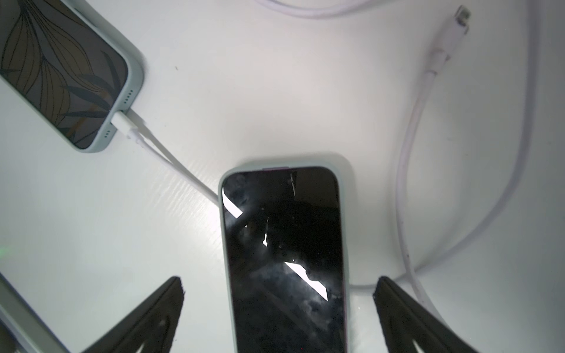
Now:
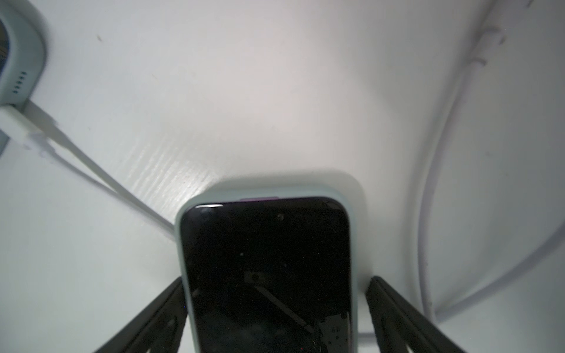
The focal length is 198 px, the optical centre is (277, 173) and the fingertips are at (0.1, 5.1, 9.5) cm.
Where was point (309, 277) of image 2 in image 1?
[310, 229]
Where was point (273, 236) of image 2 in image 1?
[284, 195]
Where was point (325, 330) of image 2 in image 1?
[322, 275]
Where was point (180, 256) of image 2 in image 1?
[220, 211]
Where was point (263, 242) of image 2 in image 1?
[277, 200]
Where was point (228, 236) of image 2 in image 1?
[253, 196]
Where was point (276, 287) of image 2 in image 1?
[287, 234]
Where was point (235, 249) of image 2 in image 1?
[257, 205]
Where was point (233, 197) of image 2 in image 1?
[257, 167]
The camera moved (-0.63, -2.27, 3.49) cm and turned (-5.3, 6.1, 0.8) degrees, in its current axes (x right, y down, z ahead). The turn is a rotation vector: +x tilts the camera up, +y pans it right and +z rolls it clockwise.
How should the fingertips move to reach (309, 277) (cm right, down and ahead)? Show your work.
Same point in image 1: (310, 229)
Lens distortion: small
With the camera's turn undone = (310, 229) rotated by (5.3, -6.1, -0.8) degrees = (289, 209)
Shift in y = 209 - 277 = -68 px
Pixels from centre = 209 - 173 = 36 px
Depth = (focal length * move down - pixels from centre * move ahead) / shift = (198 * (-2.27) - 36 * 3.49) / (-68) = (-449.46 - 125.64) / (-68) = -575.1 / (-68) = 8.5 cm
Right of the camera ≈ 1.4 cm
Down from the camera ≈ 4.1 cm
From the fingertips = (right, down, depth) - fingertips = (1.4, 4.1, 8.5) - (0.1, 5.1, 9.5) = (1.3, -1.0, -1.0) cm
Between the fingers? maybe
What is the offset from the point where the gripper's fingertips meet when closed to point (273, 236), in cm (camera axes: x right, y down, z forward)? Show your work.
Same point in image 1: (284, 195)
Lens distortion: small
With the camera's turn undone = (284, 195) rotated by (5.3, -6.1, -0.8) degrees = (263, 177)
Shift in y = 177 - 236 = -59 px
Pixels from centre = 177 - 173 = 4 px
Depth = (focal length * move down - pixels from centre * move ahead) / shift = (198 * (-2.27) - 4 * 3.49) / (-59) = (-449.46 - 13.96) / (-59) = -463.42 / (-59) = 7.9 cm
Right of the camera ≈ -0.2 cm
Down from the camera ≈ 2.3 cm
From the fingertips = (right, down, depth) - fingertips = (-0.2, 2.3, 7.9) - (0.1, 5.1, 9.5) = (-0.3, -2.8, -1.6) cm
Between the fingers? no
